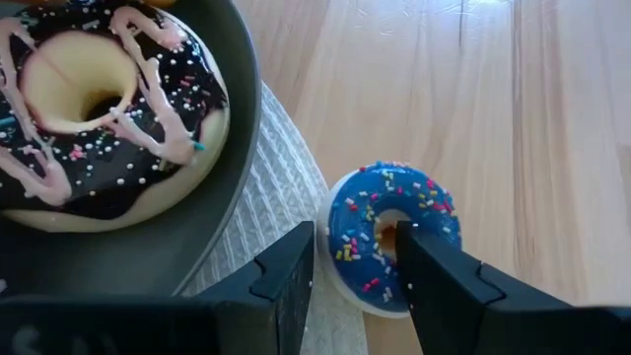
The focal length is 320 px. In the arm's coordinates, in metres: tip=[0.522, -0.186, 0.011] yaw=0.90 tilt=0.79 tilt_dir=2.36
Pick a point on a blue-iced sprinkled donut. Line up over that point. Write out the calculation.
Blue-iced sprinkled donut: pixel (386, 193)
Spot straight below the gripper: (347, 236)
Gap right in the picture ≈ 0.011 m
Gap up in the picture ≈ 0.011 m
Picture right, in the arm's axes = (cos(yaw), sin(yaw)) = (cos(0.90), sin(0.90)) = (0.622, 0.783)
Picture up, in the arm's axes = (-sin(yaw), cos(yaw)) = (-0.783, 0.622)
Move = gap right * picture right + gap up * picture up = 0.011 * (0.622, 0.783) + 0.011 * (-0.783, 0.622) = (-0.002, 0.015) m
Target = tip + move = (0.522, -0.186) + (-0.002, 0.015) = (0.520, -0.171) m
Distance to move = sqrt((-0.002)^2 + 0.015^2) = 0.015 m
Lined up to begin with (within 0.02 m)? 0.015 < 0.02, so yes
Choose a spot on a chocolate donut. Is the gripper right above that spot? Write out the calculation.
Chocolate donut: pixel (114, 121)
Spot straight below the gripper: (347, 236)
Gap right in the picture ≈ -0.069 m
Gap up in the picture ≈ 0.022 m
Picture right, in the arm's axes = (cos(yaw), sin(yaw)) = (cos(0.90), sin(0.90)) = (0.622, 0.783)
Picture up, in the arm's axes = (-sin(yaw), cos(yaw)) = (-0.783, 0.622)
Move = gap right * picture right + gap up * picture up = -0.069 * (0.622, 0.783) + 0.022 * (-0.783, 0.622) = (-0.060, -0.040) m
Target = tip + move = (0.522, -0.186) + (-0.060, -0.040) = (0.462, -0.226) m
Distance to move = sqrt((-0.060)^2 + (-0.040)^2) = 0.072 m
Lined up (within 0.02 m)? 0.072 >= 0.02, so no
